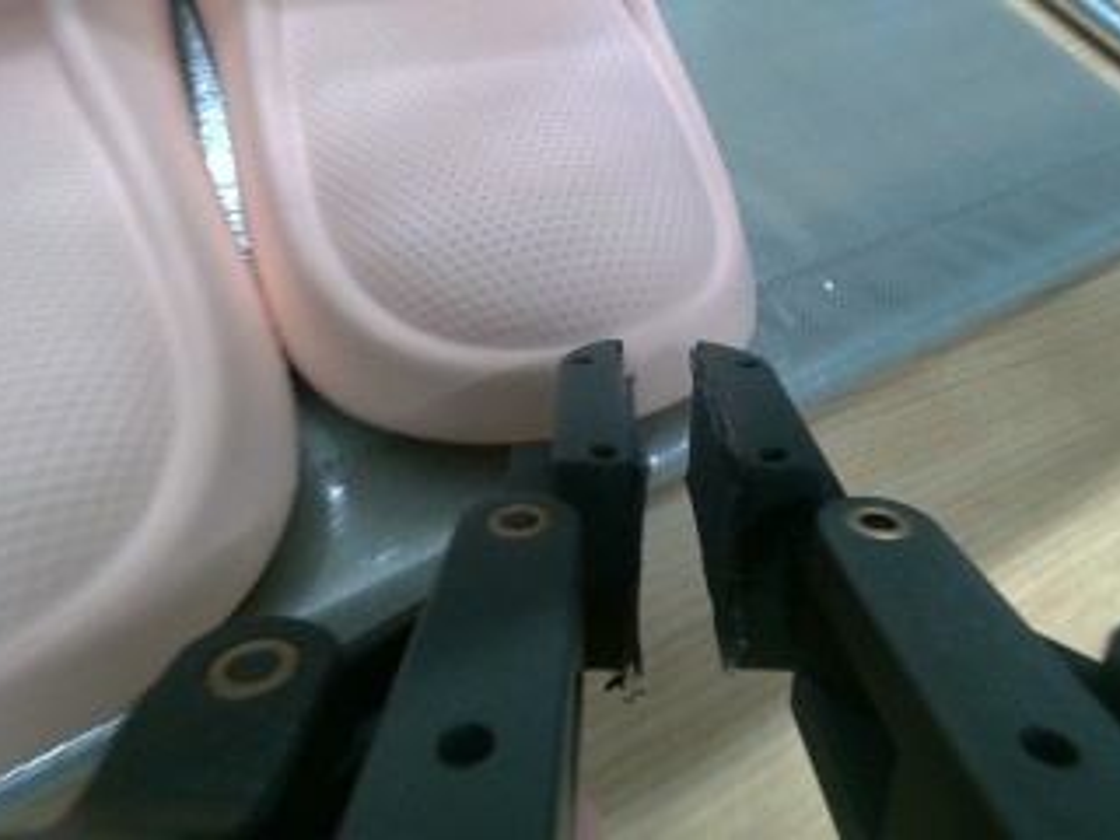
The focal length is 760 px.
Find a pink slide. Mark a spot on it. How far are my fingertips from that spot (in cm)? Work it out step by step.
Where the fingertips would meet: at (642, 387), depth ≈ 10.8 cm
Pink slide: at (481, 180), depth ≈ 12.8 cm
Ahead = object depth − fingertip depth = 12.8 − 10.8 = 2.0 cm
Right of the fingertips ≈ -2.6 cm
Down from the fingertips ≈ -3.6 cm
Distance = √(ahead² + right² + down²) = √(2.0² + (-2.6)² + (-3.6)²) = 4.9 cm
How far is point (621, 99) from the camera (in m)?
0.145
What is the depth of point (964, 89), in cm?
21.5
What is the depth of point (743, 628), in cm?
8.2
